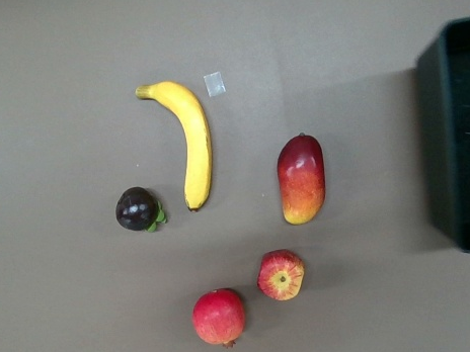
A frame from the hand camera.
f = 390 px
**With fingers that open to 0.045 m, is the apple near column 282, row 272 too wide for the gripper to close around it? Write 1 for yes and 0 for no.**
1

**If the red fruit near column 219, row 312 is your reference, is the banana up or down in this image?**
up

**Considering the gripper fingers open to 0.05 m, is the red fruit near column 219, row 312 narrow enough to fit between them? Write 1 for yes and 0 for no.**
0

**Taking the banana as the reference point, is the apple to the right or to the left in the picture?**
right

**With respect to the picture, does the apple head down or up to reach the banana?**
up

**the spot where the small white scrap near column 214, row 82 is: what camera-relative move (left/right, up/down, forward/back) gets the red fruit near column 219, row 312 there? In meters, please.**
left 0.007 m, then up 0.324 m, then back 0.004 m

